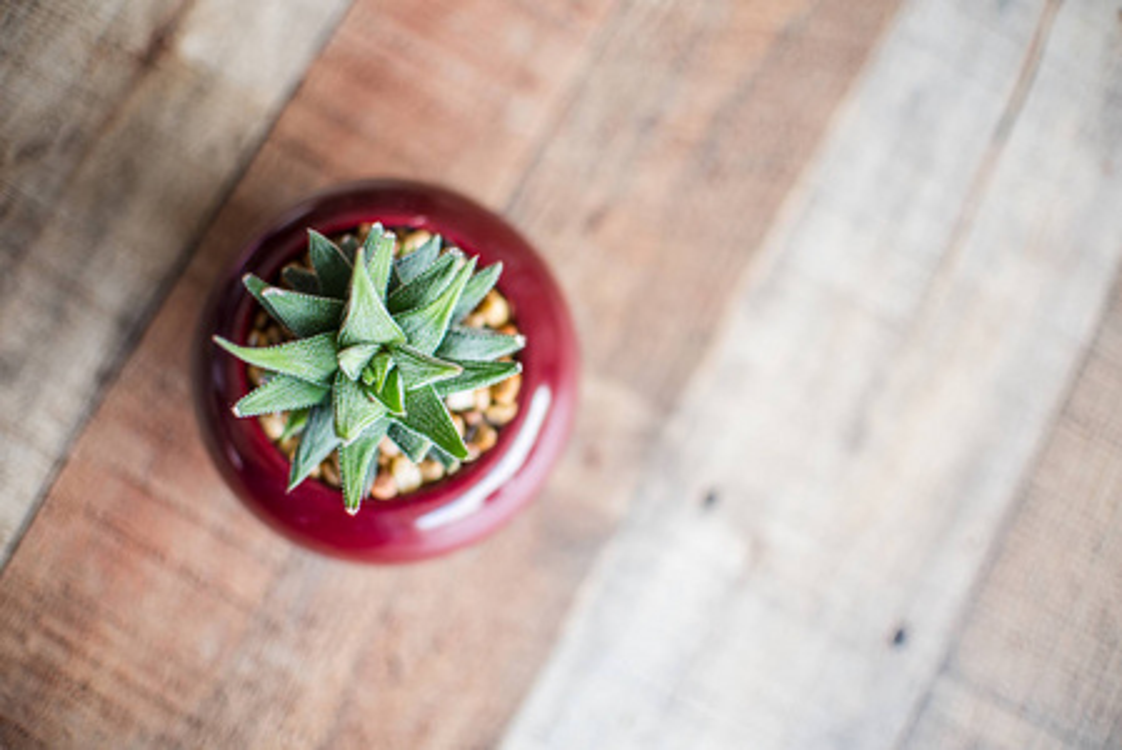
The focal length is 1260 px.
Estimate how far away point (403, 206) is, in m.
0.363
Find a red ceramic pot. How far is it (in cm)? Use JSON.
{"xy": [436, 501], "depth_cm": 34.7}
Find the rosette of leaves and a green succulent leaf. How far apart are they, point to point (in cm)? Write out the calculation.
Rosette of leaves: at (373, 353), depth ~ 29.9 cm
Green succulent leaf: at (291, 356), depth ~ 29.6 cm
Offset across the image ~ 1.9 cm
Depth offset = 29.9 - 29.6 = 0.3 cm
Total distance = sqrt(offset across the image**2 + depth offset**2) = sqrt(1.9**2 + 0.3**2) = 1.9 cm
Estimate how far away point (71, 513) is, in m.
0.413
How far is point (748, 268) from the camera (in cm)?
43.4
